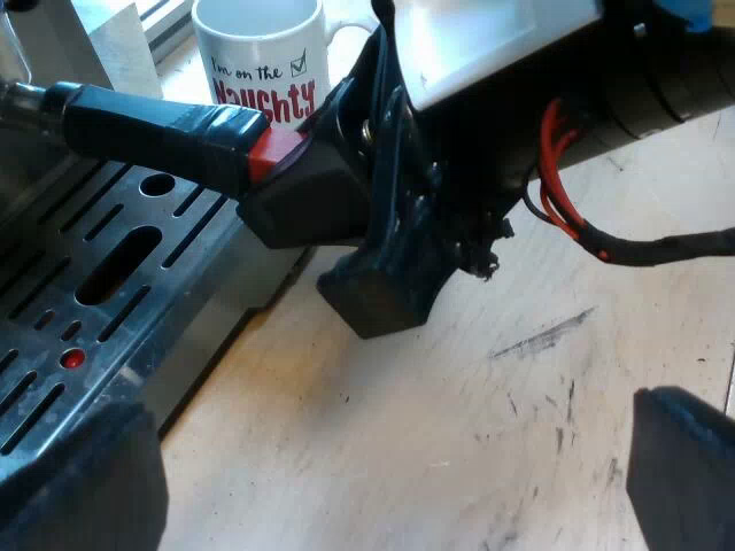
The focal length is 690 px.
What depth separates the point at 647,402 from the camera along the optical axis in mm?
113

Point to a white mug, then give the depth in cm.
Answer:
[261, 56], 42.0 cm

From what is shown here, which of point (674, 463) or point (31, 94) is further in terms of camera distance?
point (31, 94)

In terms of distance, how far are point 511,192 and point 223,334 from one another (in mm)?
197

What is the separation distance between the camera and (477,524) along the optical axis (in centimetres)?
31.8

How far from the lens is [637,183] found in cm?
46.5

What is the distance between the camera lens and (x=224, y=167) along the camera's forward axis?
0.786 feet

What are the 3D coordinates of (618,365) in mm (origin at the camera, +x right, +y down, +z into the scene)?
(128, 39, 372)

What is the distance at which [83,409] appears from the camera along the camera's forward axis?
29.5 cm

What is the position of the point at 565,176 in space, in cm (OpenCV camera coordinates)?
(12.7, -7.9, 47.1)

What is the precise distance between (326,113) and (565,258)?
259mm

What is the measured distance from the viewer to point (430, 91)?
0.563 feet

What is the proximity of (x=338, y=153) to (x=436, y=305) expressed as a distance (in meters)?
0.210

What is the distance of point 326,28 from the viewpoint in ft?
1.466

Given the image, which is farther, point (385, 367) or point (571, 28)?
point (385, 367)

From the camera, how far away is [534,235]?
43.5 cm

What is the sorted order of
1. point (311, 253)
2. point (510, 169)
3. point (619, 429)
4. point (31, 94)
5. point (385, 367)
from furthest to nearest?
1. point (311, 253)
2. point (385, 367)
3. point (619, 429)
4. point (31, 94)
5. point (510, 169)

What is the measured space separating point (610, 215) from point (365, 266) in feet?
1.079

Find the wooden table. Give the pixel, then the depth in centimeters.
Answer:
[458,379], 36.7 centimeters

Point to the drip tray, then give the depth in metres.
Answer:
(69, 287), 0.338 metres
